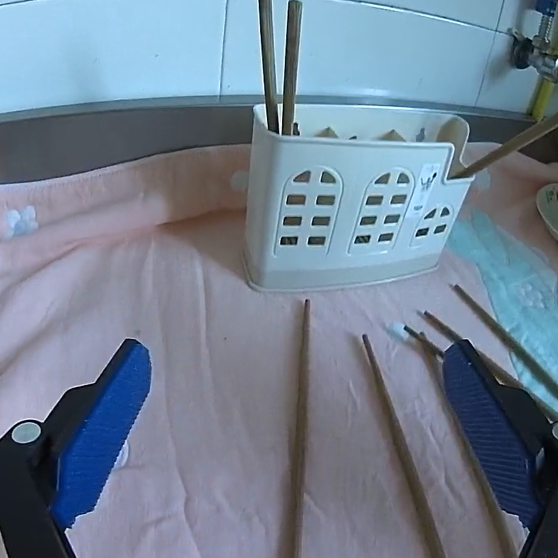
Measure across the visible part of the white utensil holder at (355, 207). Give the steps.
Real span ~ 15.3 cm
Opposite edges: (354, 285), (364, 107)
Span in pixels = sqrt((364 - 354)**2 + (285 - 107)**2) = 178 px
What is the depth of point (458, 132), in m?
0.364
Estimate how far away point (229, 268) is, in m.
0.369
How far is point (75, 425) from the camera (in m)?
0.072
